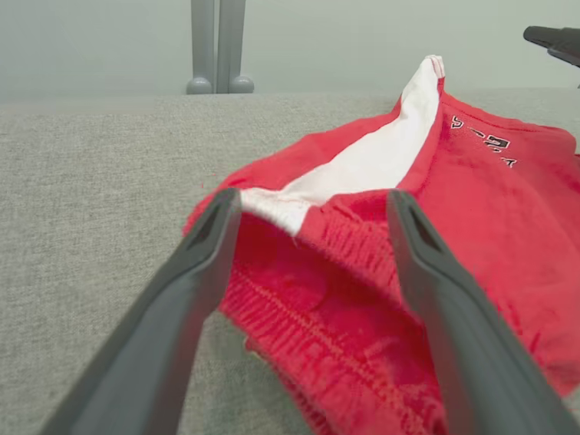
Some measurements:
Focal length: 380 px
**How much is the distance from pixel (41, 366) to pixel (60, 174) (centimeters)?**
11 cm

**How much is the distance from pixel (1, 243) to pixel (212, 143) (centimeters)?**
13 cm

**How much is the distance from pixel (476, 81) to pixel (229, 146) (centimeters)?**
76 cm

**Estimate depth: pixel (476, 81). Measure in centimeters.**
80 cm

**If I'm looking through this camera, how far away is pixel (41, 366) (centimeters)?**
14 cm

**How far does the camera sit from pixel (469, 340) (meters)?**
0.07 m

